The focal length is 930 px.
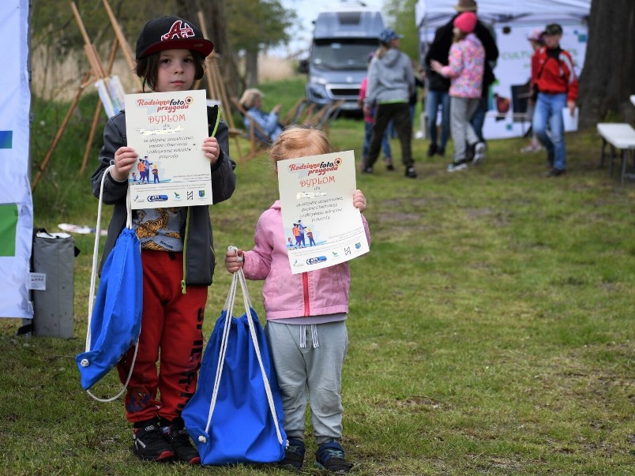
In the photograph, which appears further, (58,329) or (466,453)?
(58,329)

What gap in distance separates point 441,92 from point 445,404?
32.4ft

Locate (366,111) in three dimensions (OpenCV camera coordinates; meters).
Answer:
(0.69, -1.76, 12.92)

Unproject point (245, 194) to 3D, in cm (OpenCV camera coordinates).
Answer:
(-88, -53, 1133)

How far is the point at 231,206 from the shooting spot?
10.7 metres

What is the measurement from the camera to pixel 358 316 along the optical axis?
21.6 feet

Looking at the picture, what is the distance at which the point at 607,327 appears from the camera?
6.28 metres

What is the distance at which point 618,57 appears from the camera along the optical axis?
14.3 m

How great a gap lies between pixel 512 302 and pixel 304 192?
3.88m

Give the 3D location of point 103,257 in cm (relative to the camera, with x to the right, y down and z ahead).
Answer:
(-82, 8, 356)

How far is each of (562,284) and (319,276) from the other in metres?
4.42

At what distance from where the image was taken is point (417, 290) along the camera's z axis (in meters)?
7.42

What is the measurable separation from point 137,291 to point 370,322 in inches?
128

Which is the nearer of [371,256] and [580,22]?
[371,256]

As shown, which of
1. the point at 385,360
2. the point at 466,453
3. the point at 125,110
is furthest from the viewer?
the point at 385,360

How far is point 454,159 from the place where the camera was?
12.9m

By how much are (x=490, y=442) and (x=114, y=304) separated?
1.90 meters

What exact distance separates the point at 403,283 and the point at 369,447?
361 centimetres

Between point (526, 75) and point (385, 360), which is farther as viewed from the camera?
point (526, 75)

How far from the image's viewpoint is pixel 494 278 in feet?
25.7

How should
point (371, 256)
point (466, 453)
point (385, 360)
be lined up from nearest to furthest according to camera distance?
point (466, 453)
point (385, 360)
point (371, 256)

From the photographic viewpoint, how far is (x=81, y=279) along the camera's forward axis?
23.9ft

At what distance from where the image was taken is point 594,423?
4.58 meters
